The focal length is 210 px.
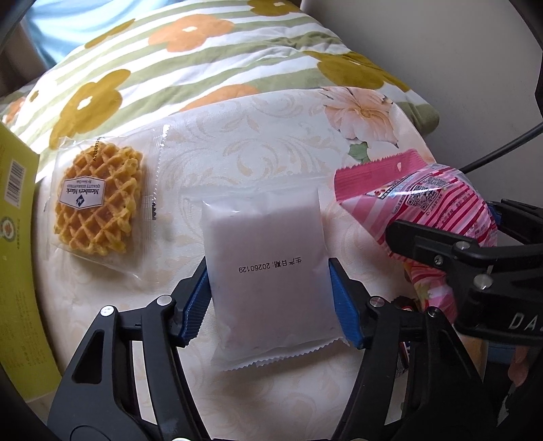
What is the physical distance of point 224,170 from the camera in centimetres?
14.3

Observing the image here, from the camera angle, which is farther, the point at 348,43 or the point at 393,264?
the point at 348,43

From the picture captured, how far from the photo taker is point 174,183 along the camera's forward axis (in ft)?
0.443

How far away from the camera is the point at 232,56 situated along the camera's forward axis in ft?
1.476

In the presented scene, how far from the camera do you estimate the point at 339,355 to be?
0.113 m

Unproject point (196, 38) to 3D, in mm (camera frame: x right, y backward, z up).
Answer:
(-234, -457, 527)

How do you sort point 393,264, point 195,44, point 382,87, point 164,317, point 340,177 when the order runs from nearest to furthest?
point 164,317 < point 340,177 < point 393,264 < point 382,87 < point 195,44

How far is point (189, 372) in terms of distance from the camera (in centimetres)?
9.8

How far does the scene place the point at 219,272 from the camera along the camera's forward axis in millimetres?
90

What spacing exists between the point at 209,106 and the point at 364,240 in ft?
0.548

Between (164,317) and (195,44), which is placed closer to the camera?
(164,317)

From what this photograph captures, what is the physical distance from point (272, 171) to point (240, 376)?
0.145 m

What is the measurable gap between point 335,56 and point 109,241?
624 millimetres

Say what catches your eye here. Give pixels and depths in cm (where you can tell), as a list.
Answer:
- yellow-green box [17, 237]
- frosted white snack pouch [266, 268]: 9.1 cm
- clear-wrapped waffle cookie [98, 210]
- floral-covered counter [238, 153]: 14.8 cm

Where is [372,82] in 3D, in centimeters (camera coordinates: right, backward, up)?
(22.9, -37.5, 28.6)

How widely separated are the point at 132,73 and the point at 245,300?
0.641 m

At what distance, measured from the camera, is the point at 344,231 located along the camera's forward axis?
0.141 meters

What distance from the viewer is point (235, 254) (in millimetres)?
91
